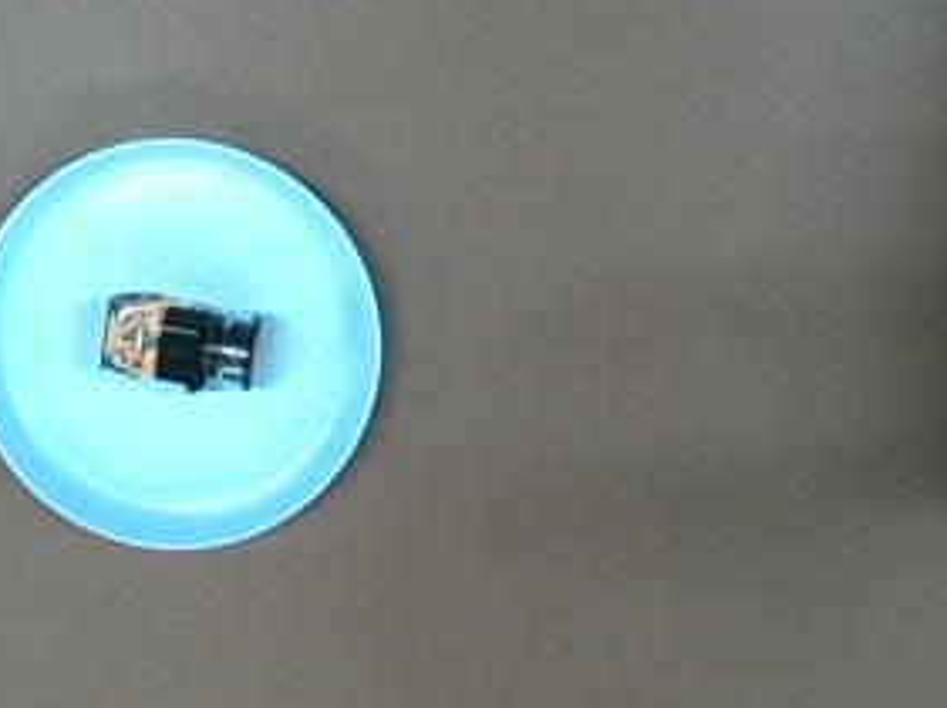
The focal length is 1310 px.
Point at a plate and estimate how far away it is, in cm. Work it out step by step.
Location: (149, 463)
Edges: (27, 198), (320, 491)
Size in pixels = √((320 - 27)² + (491 - 198)²) = 414 px
Actual size ≈ 18.8 cm
Depth = focal length · actual size / size in pixels = 1310 · 18.8 / 414 = 59.5 cm
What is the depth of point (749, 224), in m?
0.593
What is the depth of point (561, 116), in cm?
58.9
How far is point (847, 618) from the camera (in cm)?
61.6
